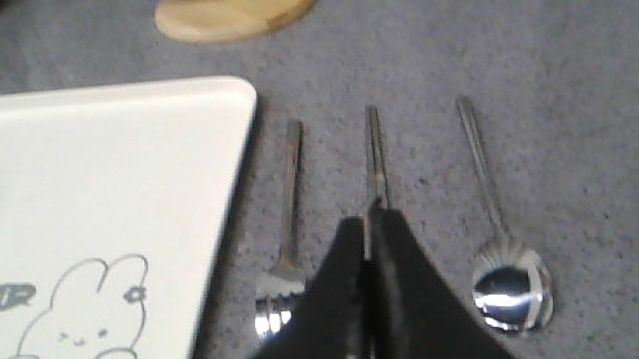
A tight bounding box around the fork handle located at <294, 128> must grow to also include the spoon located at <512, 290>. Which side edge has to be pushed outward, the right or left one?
Right
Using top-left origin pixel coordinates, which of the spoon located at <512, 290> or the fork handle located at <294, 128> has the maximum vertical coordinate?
The spoon
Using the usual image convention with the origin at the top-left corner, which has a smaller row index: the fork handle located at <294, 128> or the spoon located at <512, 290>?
The fork handle
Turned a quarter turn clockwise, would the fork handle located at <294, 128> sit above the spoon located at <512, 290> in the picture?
Yes
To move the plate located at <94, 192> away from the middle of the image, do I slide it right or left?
Left
